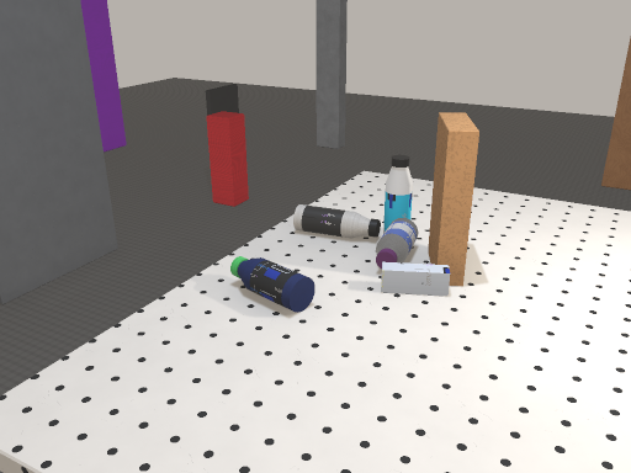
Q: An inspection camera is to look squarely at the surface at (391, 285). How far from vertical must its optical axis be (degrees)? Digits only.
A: 90
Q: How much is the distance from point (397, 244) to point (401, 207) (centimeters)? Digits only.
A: 10
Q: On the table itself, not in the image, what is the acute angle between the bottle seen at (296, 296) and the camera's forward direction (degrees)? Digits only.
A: 48
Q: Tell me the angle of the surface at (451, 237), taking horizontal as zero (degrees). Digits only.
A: 90
